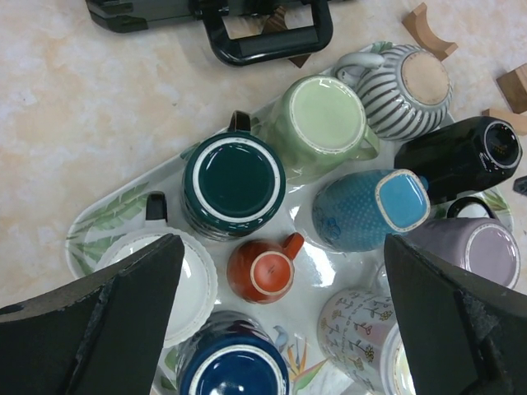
Q: Would moving the gripper 20cm in its pointing direction leave it still before the blue mug at (x=371, y=205)? Reply YES or NO.
A: NO
Q: Looking at the image, is the leaf-print tray at (x=330, y=271) situated on the gripper's left or right? Tell me briefly.
A: Confirmed: right.
Q: Would you say the small orange mug at (x=259, y=265) is less than 30cm from the gripper's fingertips? Reply YES or NO.
A: YES
Q: distance left right from fingers to the blue mug at (x=371, y=205)? Answer in centimetres. Tell me briefly.
A: For the blue mug at (x=371, y=205): 7cm right.
Q: would 20cm of forward travel leave the gripper short of the leaf-print tray at (x=330, y=271)
Reply YES or NO.
A: NO
